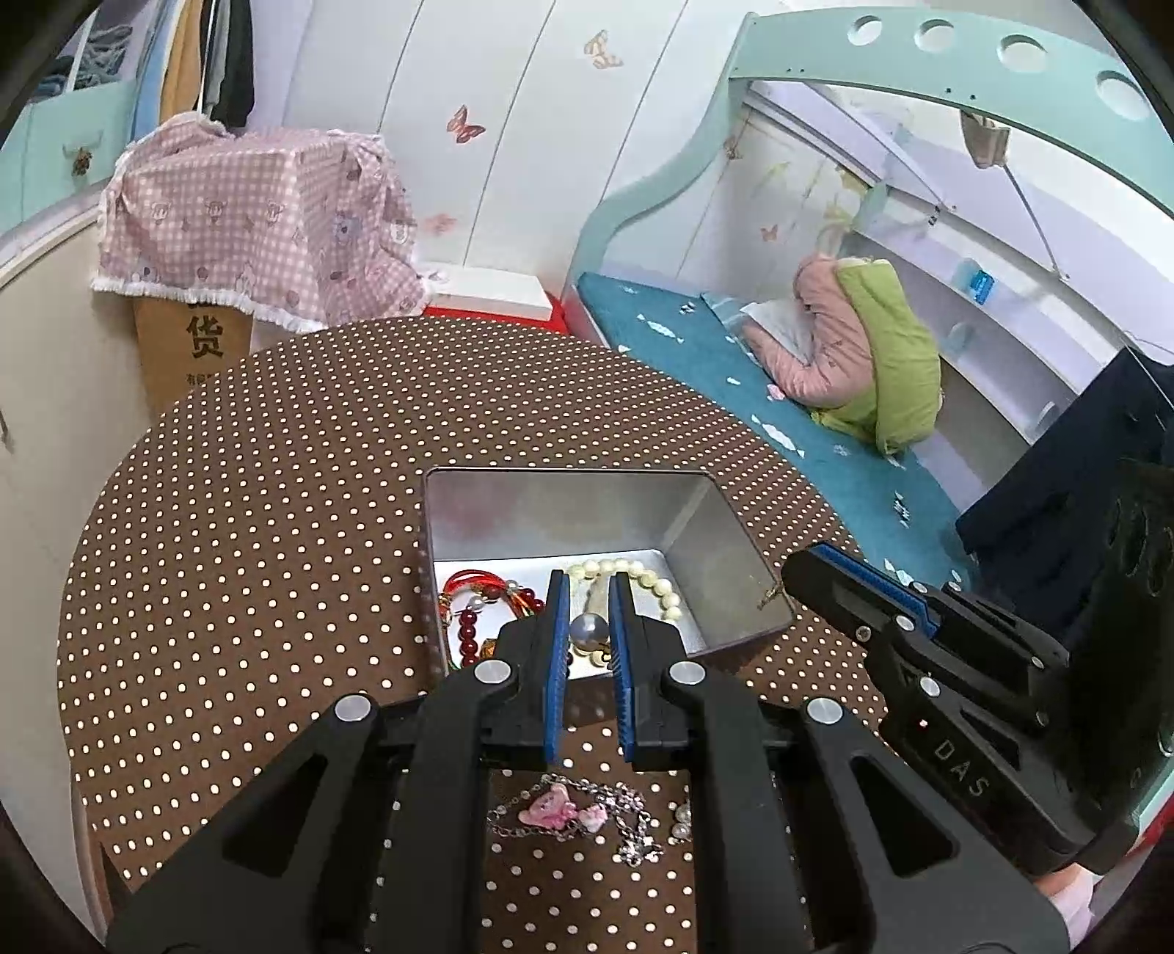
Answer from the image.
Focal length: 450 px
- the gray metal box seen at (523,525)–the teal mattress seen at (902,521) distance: 1.17 m
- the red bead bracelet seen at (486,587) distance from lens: 0.21 m
